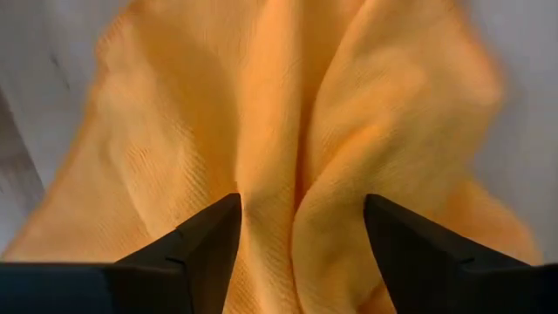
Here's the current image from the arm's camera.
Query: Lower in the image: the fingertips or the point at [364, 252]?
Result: The point at [364, 252].
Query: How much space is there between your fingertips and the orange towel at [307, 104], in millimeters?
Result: 44 mm.
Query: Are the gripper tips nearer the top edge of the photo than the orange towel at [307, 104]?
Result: No.
